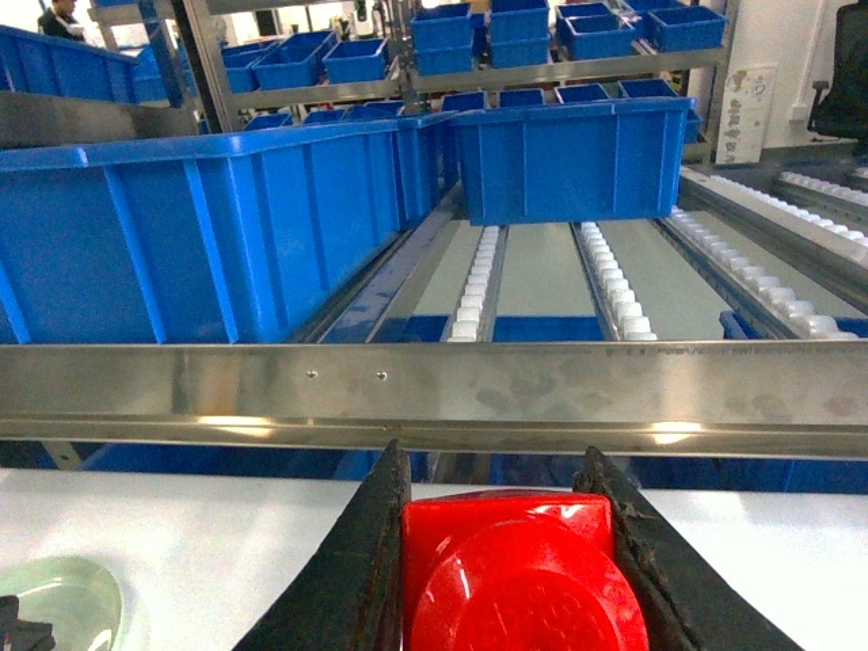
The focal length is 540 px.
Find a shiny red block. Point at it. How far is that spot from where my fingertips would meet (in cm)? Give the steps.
Where the fingertips would meet: pixel (493, 459), depth ≈ 10.1 cm
Shiny red block: pixel (510, 570), depth ≈ 6.7 cm
Ahead = object depth - fingertip depth = 6.7 - 10.1 = -3.4 cm
Right of the fingertips ≈ -0.1 cm
Down from the fingertips ≈ 0.6 cm
Distance = √(ahead² + right² + down²) = √((-3.4)² + (-0.1)² + 0.6²) = 3.5 cm
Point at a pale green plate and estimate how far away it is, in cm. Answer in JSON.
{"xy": [71, 593], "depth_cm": 45.2}
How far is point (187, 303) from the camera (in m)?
0.421
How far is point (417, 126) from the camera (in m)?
0.793
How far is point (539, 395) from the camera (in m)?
0.403
